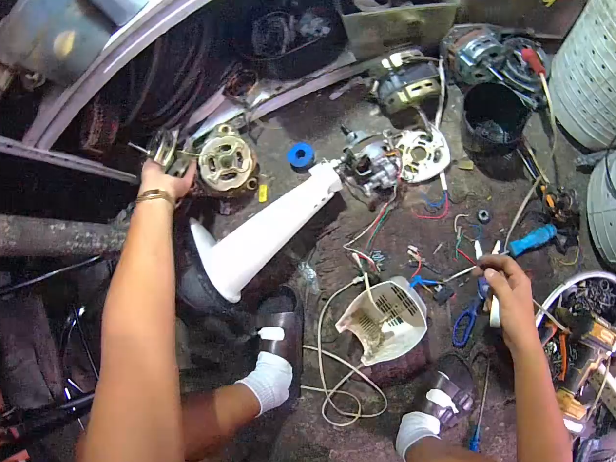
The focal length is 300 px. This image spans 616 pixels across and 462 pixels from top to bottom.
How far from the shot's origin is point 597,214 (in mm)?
367

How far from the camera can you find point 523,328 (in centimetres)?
28.0

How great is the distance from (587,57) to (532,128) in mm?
237

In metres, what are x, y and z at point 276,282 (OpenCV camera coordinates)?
(-0.066, 0.106, 0.617)

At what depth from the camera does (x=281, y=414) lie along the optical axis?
60.2cm

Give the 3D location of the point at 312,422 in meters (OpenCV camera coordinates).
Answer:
(-0.002, 0.430, 0.585)

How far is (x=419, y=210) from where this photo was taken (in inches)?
21.73

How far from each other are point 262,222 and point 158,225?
0.662 ft

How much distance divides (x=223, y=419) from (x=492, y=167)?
648 mm

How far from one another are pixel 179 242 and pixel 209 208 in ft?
0.713

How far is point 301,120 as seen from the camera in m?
0.650

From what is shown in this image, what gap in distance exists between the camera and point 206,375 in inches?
19.07

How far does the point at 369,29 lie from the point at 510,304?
0.510 meters

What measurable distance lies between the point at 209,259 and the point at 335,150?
33.7 cm

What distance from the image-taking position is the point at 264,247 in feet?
1.694

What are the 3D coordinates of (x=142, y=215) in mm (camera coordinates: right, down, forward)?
(-207, -23, 336)

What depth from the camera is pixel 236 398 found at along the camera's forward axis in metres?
0.407

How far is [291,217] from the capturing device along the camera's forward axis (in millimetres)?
517

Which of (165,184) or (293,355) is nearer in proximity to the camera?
(165,184)
